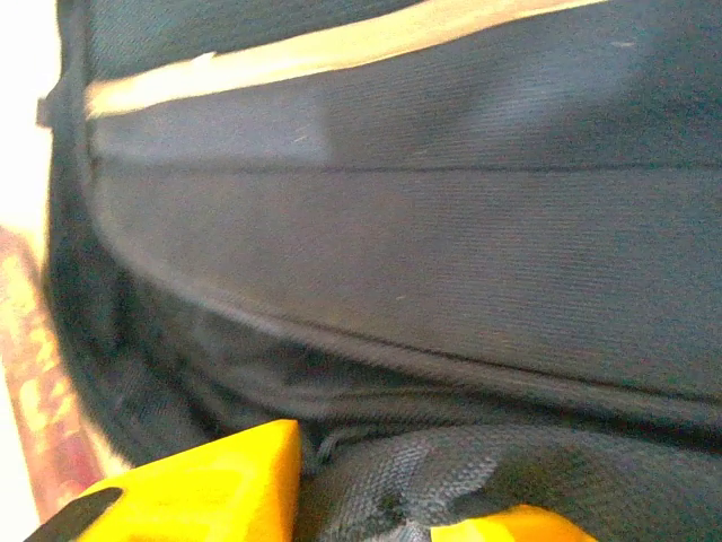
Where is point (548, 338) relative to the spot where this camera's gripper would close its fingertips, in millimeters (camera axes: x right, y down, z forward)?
(47, -20, 19)

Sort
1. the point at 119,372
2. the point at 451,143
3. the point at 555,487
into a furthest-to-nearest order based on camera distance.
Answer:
the point at 119,372
the point at 451,143
the point at 555,487

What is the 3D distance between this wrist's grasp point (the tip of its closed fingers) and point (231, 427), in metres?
0.12

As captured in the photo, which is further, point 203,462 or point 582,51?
point 582,51

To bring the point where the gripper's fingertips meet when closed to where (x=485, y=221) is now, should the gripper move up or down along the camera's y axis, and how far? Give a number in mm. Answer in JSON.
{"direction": "up", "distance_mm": 51}

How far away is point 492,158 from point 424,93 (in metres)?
0.03

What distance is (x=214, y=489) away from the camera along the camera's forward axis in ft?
0.22

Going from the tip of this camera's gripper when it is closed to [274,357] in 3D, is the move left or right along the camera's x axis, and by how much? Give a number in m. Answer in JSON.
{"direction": "left", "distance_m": 0.035}

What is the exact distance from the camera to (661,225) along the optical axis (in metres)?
0.10

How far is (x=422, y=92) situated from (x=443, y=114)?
0.034ft

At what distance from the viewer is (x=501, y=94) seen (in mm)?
118

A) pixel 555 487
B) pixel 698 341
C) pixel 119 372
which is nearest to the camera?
pixel 555 487

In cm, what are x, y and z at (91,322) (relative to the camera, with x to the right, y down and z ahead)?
(-16.5, 2.9, 27.0)

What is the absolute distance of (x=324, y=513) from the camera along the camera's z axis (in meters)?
0.07

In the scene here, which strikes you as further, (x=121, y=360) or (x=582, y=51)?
(x=121, y=360)

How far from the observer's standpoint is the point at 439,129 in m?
0.13

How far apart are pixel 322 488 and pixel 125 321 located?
22.2cm

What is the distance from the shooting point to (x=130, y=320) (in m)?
0.25

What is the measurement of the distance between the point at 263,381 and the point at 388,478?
4.71 inches

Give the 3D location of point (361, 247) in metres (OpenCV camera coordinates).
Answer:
(0.000, -0.009, 0.147)

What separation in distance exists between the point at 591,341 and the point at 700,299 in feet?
0.08

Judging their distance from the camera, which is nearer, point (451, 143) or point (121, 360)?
point (451, 143)

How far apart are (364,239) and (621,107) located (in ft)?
0.26

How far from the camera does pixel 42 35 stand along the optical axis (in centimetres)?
29.1

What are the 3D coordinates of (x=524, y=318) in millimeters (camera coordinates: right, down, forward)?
(43, 12, 116)

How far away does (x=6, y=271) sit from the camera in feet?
1.00

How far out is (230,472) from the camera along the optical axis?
7.0cm
